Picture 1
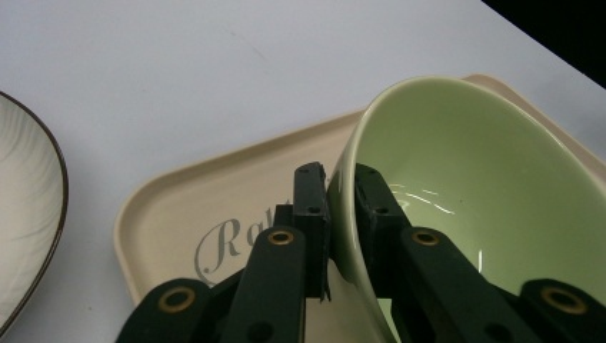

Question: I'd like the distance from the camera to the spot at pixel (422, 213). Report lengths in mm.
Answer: 145

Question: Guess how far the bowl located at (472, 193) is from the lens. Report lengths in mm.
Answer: 129

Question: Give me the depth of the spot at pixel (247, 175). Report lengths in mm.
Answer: 192

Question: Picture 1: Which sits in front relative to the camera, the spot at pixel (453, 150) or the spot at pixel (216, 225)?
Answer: spot at pixel (453, 150)

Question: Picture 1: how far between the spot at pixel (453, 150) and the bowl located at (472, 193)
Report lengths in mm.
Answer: 21

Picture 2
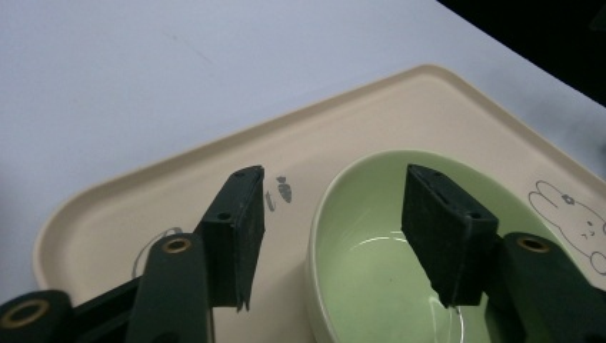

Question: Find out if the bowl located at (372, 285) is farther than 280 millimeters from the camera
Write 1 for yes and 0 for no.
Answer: 0

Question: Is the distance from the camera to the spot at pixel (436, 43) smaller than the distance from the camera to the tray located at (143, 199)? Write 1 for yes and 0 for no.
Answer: 0

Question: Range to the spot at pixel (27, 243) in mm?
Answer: 143

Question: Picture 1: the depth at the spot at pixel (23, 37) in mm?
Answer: 212

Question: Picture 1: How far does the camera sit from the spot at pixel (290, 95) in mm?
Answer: 249

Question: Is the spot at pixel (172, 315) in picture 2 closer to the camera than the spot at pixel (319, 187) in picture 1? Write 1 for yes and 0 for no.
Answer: 1

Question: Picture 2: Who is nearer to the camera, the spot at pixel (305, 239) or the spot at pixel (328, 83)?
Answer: spot at pixel (305, 239)

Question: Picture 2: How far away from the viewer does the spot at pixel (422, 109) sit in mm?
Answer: 295

